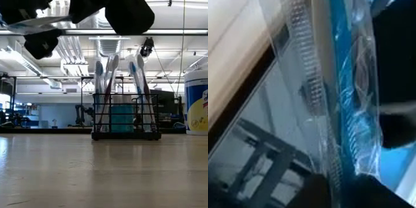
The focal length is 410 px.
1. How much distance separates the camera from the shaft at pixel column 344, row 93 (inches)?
About 4.0in
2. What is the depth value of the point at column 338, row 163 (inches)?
About 4.1in
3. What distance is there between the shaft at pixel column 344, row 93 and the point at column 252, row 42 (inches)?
About 18.5in
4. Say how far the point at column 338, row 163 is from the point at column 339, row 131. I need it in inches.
About 0.3in
